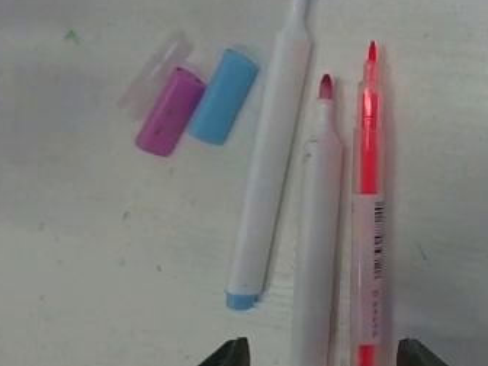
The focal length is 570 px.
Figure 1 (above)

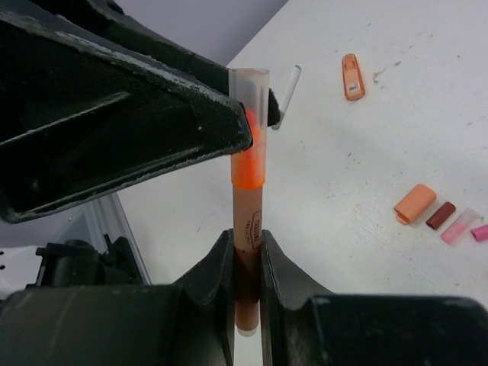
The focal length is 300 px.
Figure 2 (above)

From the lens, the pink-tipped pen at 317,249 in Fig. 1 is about 18.2 cm away.
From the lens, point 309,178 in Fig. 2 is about 41.1 cm away.
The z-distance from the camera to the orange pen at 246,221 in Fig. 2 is 10.6 cm.
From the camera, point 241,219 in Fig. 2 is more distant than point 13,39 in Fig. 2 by 3.1 cm.
